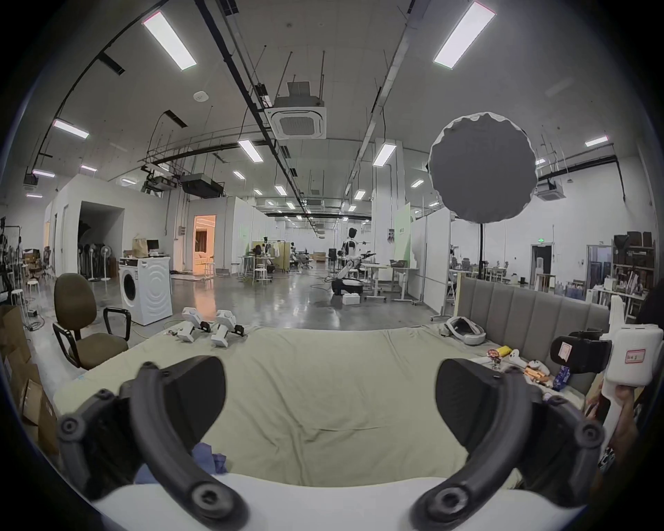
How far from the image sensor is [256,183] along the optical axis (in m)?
7.264

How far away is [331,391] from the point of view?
1.960 feet

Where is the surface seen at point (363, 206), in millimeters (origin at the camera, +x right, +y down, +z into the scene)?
(1260, -2430, 7623)

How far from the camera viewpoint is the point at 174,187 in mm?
5399

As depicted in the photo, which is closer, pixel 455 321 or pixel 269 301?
pixel 455 321

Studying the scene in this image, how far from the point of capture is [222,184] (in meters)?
6.473

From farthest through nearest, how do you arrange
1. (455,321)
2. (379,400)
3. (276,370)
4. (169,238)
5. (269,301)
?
(169,238) → (269,301) → (455,321) → (276,370) → (379,400)

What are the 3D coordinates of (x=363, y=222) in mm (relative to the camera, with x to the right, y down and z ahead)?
(1213, -1689, 7360)

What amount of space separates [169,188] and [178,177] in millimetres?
744

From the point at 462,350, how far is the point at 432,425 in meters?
0.585

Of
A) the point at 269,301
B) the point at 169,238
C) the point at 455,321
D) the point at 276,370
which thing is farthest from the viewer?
the point at 169,238

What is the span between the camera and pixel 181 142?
4640 millimetres

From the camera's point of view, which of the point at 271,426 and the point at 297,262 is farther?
the point at 297,262

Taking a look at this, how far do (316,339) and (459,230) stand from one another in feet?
29.216

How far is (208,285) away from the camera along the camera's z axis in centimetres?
469.6

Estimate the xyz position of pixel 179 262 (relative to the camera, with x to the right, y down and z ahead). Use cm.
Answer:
(-567.6, -14.3, 589.8)

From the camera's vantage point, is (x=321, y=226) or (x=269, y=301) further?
(x=321, y=226)

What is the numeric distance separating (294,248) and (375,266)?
4.012 meters

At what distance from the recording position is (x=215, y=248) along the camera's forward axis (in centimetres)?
647.6

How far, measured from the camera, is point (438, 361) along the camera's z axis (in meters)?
0.764

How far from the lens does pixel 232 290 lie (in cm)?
442.3

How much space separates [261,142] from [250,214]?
12.371 ft

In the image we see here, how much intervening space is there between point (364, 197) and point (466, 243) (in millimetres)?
5060
